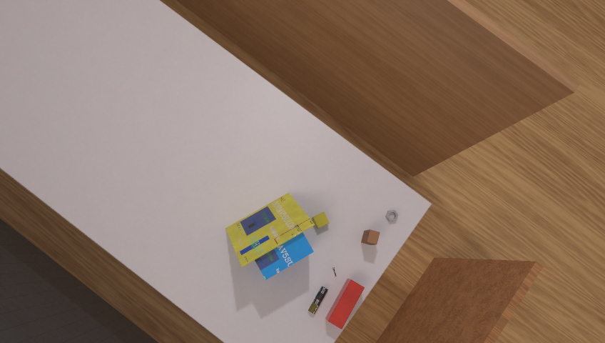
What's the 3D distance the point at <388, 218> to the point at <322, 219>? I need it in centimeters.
16.3
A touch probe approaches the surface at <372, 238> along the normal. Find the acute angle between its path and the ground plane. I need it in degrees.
89
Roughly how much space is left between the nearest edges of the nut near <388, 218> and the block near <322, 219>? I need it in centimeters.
14.3
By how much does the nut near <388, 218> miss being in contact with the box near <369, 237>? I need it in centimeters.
4.9
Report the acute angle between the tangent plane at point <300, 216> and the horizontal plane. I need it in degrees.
59
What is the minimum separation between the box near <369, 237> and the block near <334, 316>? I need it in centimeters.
9.1
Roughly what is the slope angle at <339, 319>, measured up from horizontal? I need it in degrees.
0
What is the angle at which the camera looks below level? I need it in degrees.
80
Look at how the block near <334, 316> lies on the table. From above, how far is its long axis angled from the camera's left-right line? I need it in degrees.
60
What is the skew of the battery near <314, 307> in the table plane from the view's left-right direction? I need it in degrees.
60
